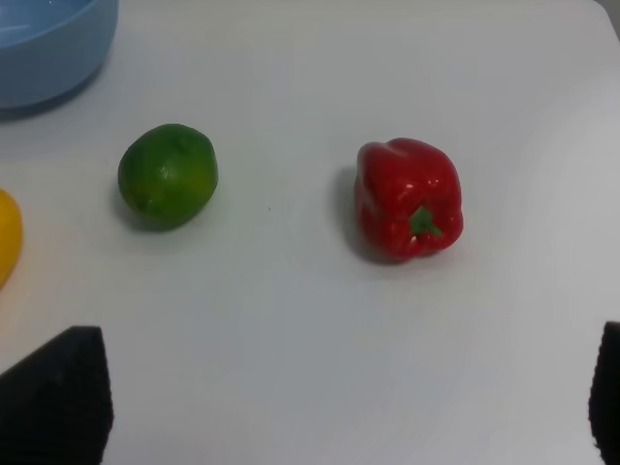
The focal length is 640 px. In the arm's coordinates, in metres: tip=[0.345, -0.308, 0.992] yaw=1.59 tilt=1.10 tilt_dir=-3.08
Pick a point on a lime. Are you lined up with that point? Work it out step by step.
Lime: at (166, 174)
Spot straight below the gripper: below the picture
Error right in the picture ≈ -0.137 m
Error up in the picture ≈ 0.254 m
Picture right, in the arm's axes = (cos(yaw), sin(yaw)) = (cos(1.59), sin(1.59)) = (-0.019, 1.000)
Picture up, in the arm's axes = (-sin(yaw), cos(yaw)) = (-1.000, -0.019)
Move = error right × picture right + error up × picture up = -0.137 × (-0.019, 1.000) + 0.254 × (-1.000, -0.019) = (-0.251, -0.142) m
New position = tip + move = (0.345, -0.308) + (-0.251, -0.142) = (0.094, -0.450) m
Distance to move = √((-0.251)² + (-0.142)²) = 0.288 m
Lined up (within 0.02 m)? 0.288 ≥ 0.02, so no
